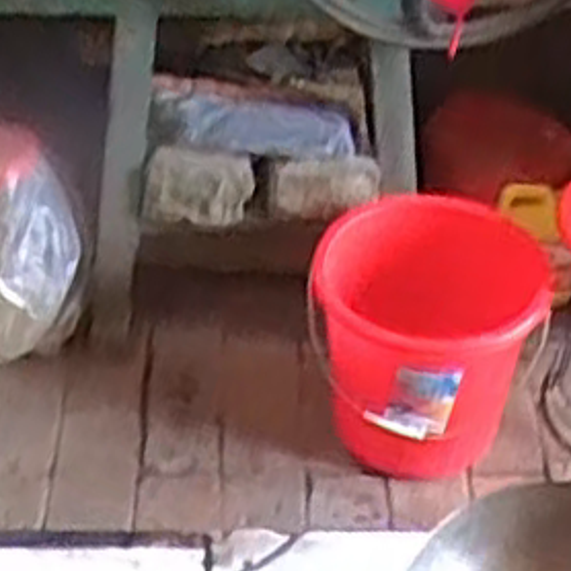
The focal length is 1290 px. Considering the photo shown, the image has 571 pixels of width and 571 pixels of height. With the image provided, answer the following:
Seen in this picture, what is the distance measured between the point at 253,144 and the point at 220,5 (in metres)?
0.188

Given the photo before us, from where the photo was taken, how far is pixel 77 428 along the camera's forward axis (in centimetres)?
166.9

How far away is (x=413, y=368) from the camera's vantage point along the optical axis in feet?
4.998

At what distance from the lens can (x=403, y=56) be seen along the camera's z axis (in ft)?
5.284

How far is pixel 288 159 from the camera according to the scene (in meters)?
1.711

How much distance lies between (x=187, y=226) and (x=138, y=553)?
39.16 inches

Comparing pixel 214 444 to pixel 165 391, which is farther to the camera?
pixel 165 391

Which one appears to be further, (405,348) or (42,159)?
(42,159)

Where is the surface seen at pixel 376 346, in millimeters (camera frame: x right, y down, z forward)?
(107, 71, 1520)

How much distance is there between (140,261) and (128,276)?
0.103 ft

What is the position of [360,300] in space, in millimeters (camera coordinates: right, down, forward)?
(96, 20, 1660)

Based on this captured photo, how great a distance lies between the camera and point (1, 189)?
167.1cm

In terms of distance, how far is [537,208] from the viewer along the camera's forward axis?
181.2 cm

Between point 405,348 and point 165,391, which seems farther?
point 165,391

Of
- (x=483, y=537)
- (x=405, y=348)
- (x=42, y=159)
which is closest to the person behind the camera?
(x=483, y=537)

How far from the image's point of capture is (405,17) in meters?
1.530

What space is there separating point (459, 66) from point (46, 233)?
1.886 ft

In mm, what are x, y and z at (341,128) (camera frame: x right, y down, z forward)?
(75, -207, 1712)

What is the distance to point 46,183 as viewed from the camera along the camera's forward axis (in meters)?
1.701

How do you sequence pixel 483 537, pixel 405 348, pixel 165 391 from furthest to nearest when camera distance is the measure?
pixel 165 391
pixel 405 348
pixel 483 537

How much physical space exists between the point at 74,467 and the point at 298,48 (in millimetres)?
677

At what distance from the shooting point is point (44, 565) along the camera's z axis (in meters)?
0.744

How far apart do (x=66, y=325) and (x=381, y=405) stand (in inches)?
17.49
